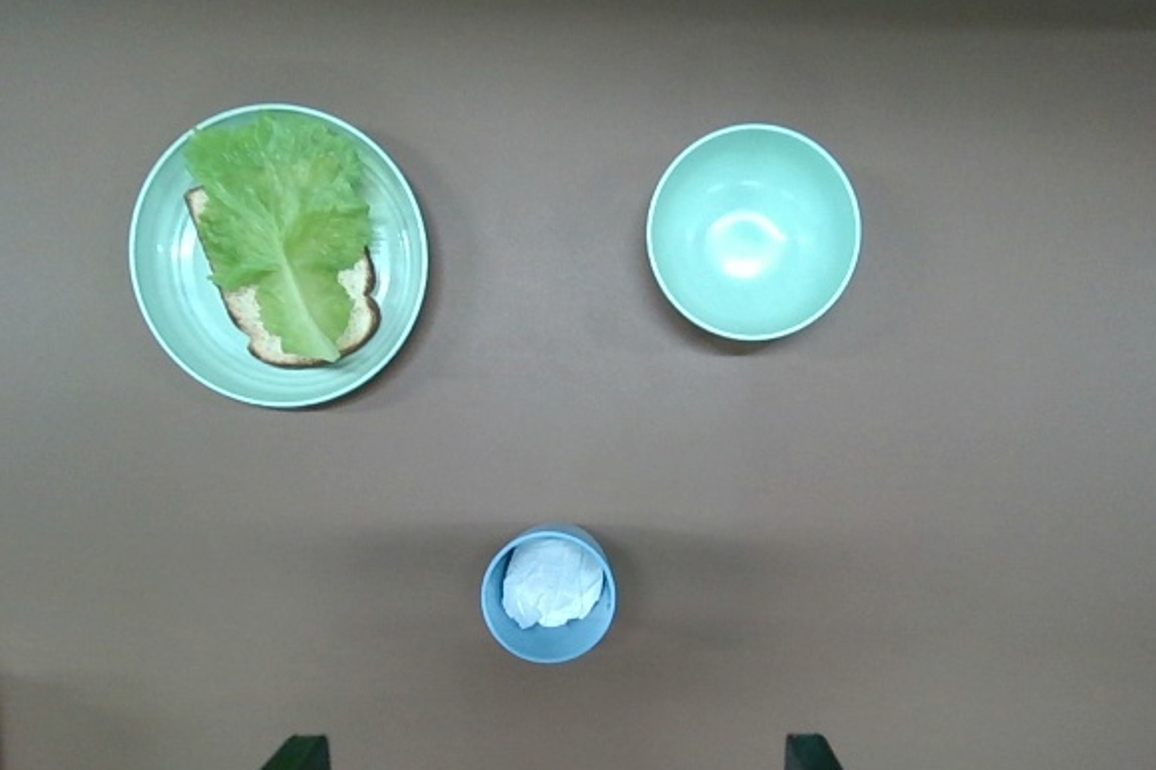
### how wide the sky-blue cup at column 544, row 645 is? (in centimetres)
9

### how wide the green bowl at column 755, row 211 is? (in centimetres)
14

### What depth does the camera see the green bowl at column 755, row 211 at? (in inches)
21

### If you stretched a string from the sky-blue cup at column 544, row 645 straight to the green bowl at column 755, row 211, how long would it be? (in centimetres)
32

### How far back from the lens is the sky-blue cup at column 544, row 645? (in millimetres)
484

